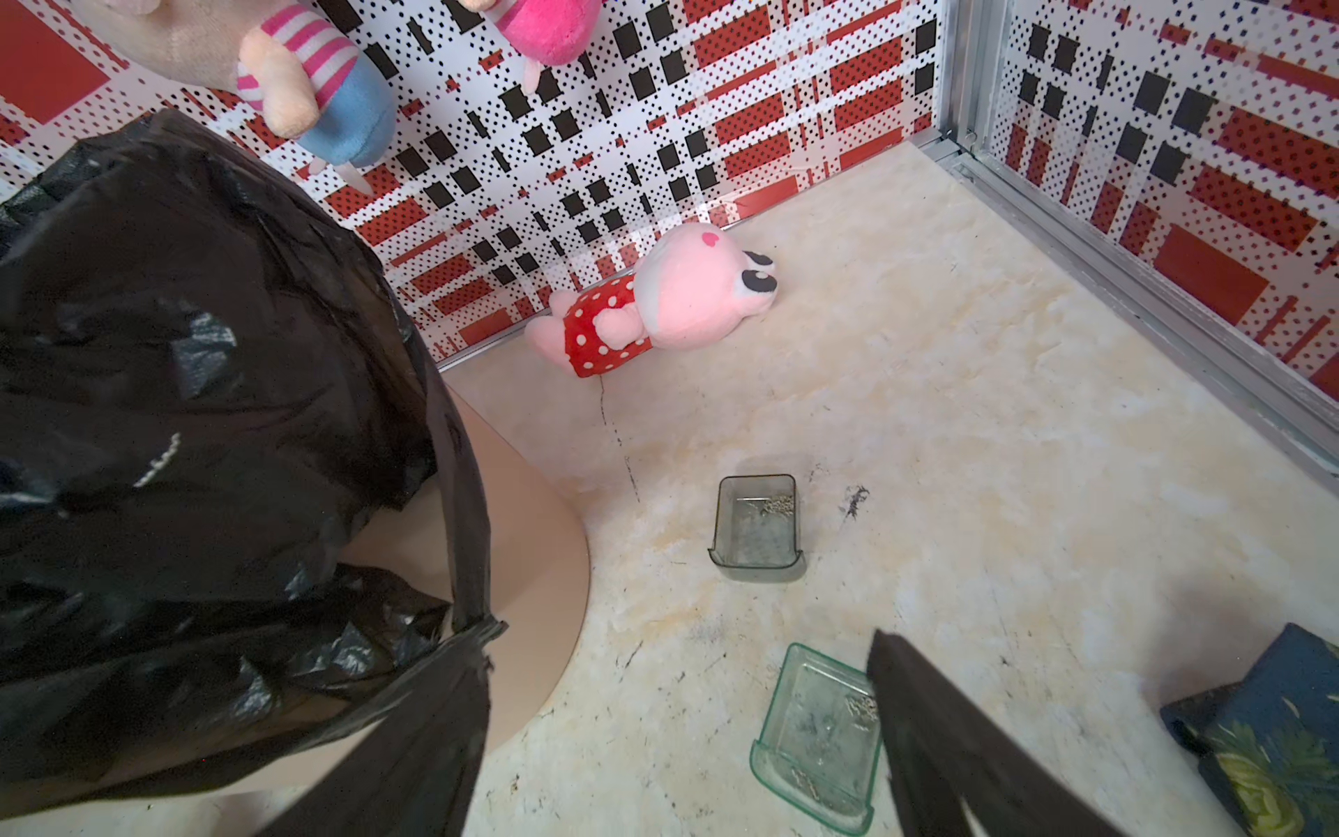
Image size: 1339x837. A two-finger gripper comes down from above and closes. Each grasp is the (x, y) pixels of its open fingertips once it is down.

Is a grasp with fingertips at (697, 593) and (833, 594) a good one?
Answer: No

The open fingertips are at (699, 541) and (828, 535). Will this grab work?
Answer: Yes

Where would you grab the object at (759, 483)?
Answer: [[708, 533], [819, 533]]

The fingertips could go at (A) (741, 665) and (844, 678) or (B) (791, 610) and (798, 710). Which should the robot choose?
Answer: B

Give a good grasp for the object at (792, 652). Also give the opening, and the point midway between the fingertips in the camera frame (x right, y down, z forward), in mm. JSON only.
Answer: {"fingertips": [[776, 616], [807, 734]], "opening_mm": 57, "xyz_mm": [66, 136, 264]}

